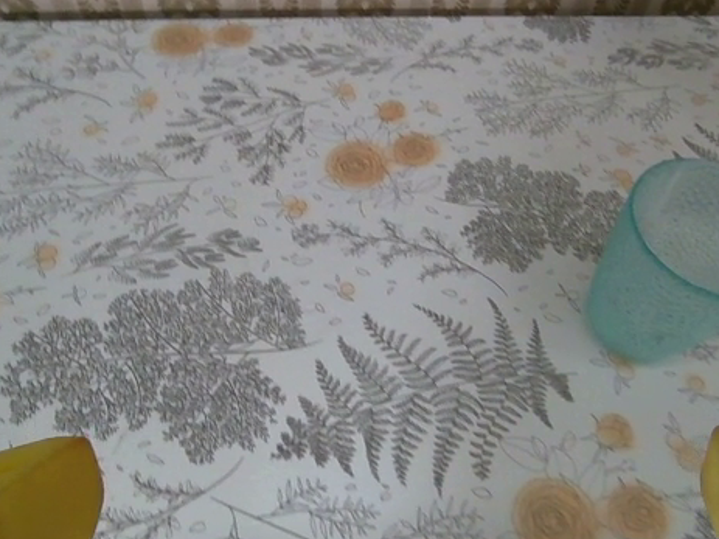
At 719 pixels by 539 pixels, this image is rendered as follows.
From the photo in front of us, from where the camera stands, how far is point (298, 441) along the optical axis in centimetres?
30.5

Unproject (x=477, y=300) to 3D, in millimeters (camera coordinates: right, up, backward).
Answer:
(68, -18, -347)

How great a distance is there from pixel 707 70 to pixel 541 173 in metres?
0.19

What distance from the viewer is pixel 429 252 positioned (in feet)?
1.19

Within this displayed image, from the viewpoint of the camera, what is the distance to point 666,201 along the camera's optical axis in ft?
0.97

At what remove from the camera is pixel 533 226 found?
1.231 ft

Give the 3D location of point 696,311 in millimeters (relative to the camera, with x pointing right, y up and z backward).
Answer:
(145, -18, -253)

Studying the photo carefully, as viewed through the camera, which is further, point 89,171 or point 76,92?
point 76,92

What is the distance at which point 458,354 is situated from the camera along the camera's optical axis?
33.0cm

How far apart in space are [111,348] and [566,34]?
0.41m

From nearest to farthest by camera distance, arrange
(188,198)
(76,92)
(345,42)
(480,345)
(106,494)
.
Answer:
(106,494)
(480,345)
(188,198)
(76,92)
(345,42)

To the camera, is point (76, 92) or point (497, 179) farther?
point (76, 92)

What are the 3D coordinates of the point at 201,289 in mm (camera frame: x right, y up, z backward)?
(-89, -11, -348)

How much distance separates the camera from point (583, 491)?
0.29 meters

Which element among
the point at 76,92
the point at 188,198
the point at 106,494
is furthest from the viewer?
the point at 76,92

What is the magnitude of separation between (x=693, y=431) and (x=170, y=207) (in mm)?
323

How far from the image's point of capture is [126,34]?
1.506 feet

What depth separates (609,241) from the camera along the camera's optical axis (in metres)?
0.29

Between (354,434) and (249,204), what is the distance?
0.16 m

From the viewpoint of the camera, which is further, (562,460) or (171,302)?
(171,302)

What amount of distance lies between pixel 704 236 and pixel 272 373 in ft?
0.76

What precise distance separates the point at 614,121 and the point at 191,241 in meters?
0.30

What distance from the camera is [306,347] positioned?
1.087 feet
